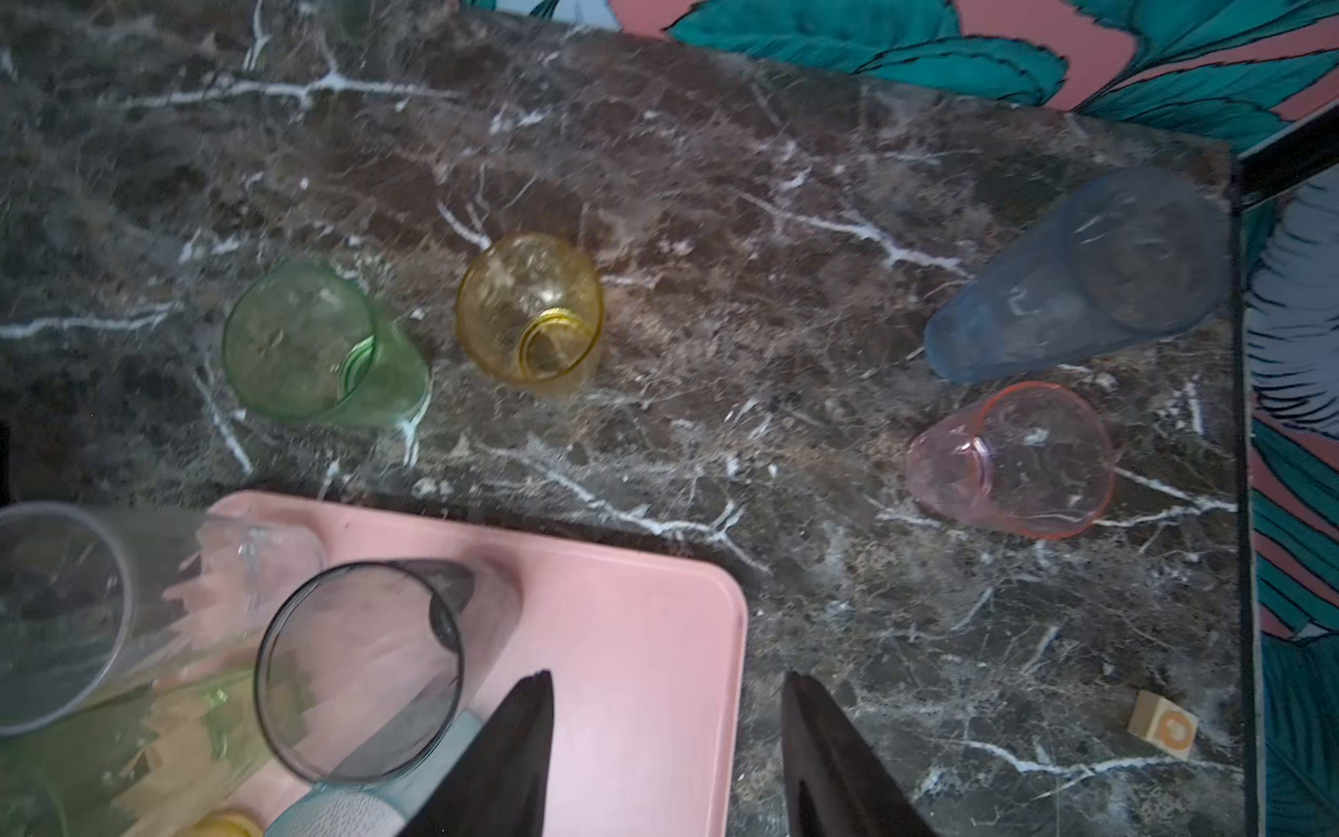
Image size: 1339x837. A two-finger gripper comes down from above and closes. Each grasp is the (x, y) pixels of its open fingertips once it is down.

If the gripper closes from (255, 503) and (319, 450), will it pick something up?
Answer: No

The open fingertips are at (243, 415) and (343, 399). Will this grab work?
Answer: No

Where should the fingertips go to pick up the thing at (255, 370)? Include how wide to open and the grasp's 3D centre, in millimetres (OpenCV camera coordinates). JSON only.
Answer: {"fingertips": [[357, 354], [429, 296]], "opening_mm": 55, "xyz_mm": [-169, -63, 295]}

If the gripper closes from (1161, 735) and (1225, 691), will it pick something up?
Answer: No

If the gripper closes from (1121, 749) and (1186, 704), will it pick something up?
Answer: Yes

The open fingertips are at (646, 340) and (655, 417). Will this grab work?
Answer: No

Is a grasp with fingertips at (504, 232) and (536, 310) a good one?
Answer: Yes

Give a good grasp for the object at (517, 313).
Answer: [[563, 329], [637, 335]]

